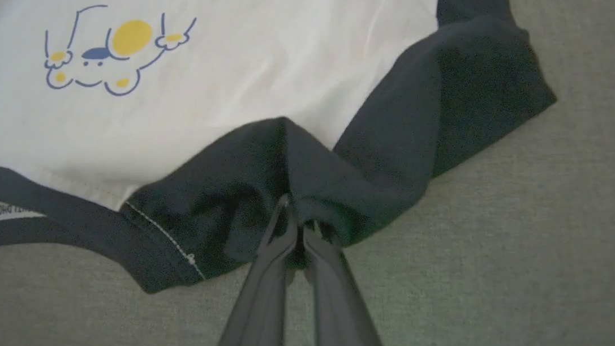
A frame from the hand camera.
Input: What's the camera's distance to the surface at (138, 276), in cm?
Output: Its depth is about 12.0 cm.
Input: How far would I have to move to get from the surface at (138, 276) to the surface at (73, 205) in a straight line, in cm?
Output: I get 4.3 cm.
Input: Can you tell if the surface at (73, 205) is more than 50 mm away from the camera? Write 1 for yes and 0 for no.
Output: 1
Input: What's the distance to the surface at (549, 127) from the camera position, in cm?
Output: That's 12.0 cm.
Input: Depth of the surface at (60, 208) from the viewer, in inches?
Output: That's 4.7 in.
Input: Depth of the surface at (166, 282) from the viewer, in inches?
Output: That's 4.8 in.
